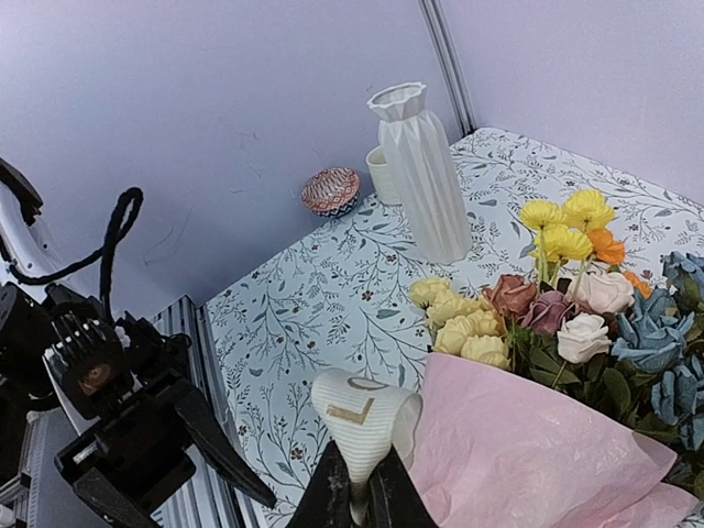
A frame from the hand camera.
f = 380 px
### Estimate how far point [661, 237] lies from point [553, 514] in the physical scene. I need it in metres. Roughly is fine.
about 0.40 metres

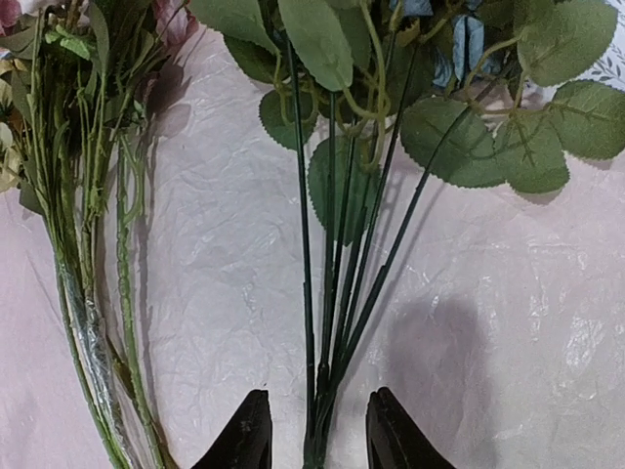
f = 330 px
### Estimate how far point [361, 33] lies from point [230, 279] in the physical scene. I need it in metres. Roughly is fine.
about 0.11 metres

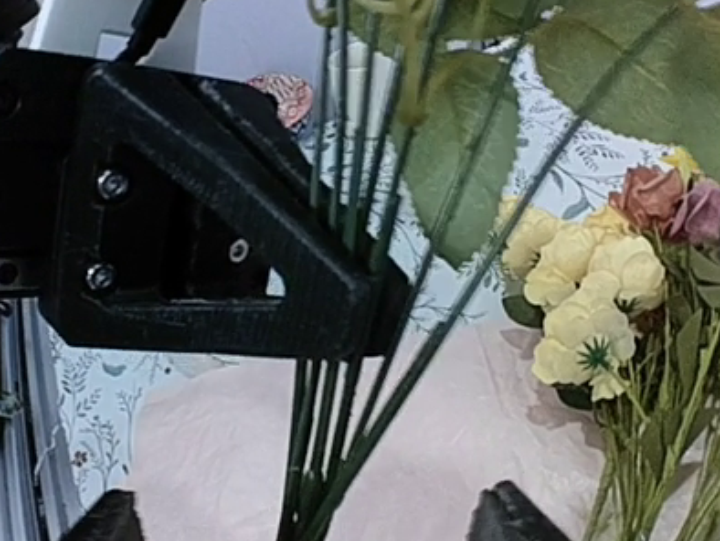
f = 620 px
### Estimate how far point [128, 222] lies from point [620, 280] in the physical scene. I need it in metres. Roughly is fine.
about 0.28 metres

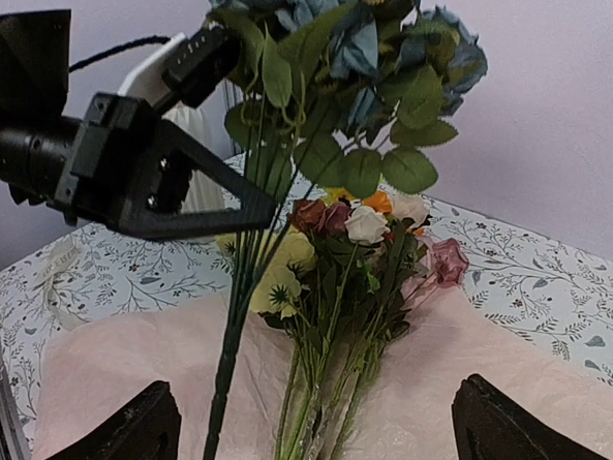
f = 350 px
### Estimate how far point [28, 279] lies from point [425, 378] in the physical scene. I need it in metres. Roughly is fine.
about 0.62 metres

